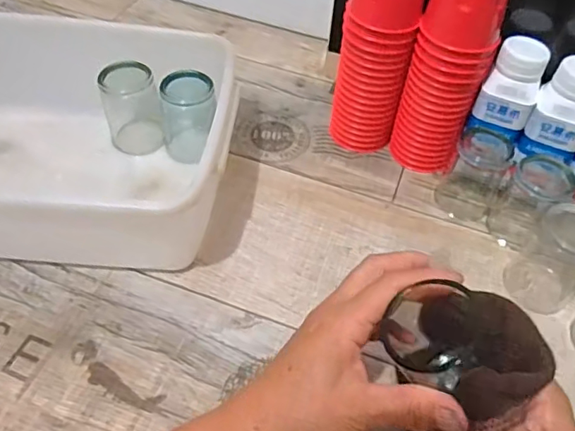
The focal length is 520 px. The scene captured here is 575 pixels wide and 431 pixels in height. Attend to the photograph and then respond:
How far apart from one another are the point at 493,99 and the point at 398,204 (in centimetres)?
12.5

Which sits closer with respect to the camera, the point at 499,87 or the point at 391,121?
the point at 499,87

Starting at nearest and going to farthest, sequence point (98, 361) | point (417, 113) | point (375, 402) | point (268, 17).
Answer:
1. point (375, 402)
2. point (98, 361)
3. point (417, 113)
4. point (268, 17)

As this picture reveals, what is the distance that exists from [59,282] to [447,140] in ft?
1.16

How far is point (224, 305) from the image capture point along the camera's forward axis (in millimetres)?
412

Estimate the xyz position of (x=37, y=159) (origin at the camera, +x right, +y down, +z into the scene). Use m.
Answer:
(-0.229, -0.053, 0.485)

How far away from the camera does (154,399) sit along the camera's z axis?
0.36 metres

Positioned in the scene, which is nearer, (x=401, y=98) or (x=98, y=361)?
(x=98, y=361)

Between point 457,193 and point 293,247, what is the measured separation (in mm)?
171

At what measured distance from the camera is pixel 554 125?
422mm

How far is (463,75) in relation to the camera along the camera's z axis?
42.1cm

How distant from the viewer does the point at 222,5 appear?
2.148ft

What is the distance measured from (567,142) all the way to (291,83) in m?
0.29

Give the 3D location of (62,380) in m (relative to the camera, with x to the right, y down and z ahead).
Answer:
(-0.154, 0.112, 0.372)

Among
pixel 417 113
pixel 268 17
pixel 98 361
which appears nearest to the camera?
pixel 98 361

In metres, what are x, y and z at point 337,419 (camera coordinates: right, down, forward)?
(0.026, 0.102, 0.266)

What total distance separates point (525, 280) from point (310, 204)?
19.6cm

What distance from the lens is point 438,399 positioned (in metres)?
0.25

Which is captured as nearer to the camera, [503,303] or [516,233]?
[503,303]

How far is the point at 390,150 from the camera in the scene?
515mm

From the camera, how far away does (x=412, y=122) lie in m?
0.48

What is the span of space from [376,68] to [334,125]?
0.08 meters

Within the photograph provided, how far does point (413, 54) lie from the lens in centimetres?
43.8
